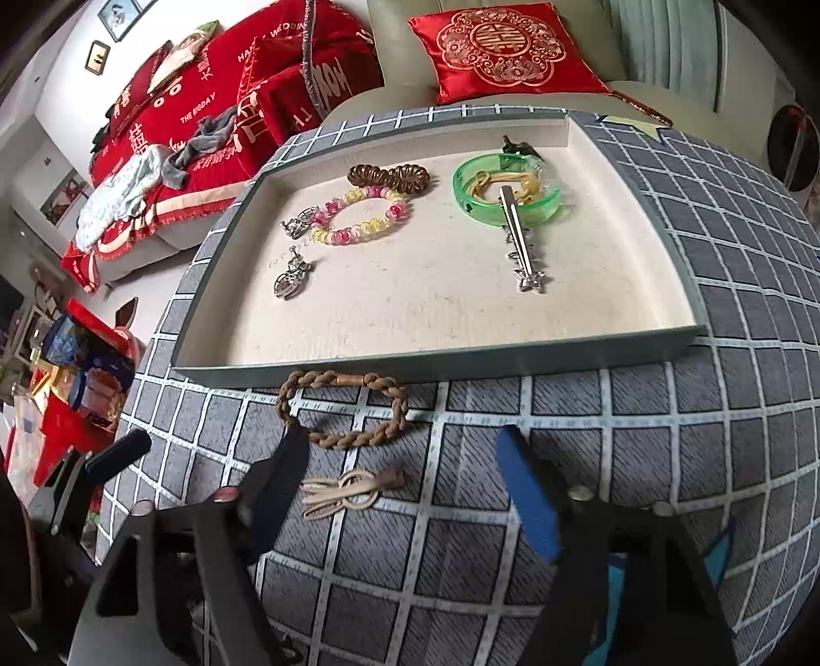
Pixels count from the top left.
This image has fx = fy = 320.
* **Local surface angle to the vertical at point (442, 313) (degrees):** 88
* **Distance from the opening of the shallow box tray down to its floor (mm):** 30
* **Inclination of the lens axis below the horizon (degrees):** 57
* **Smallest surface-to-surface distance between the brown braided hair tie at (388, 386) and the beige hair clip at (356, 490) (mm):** 11
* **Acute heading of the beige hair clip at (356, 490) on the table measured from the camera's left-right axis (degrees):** 14
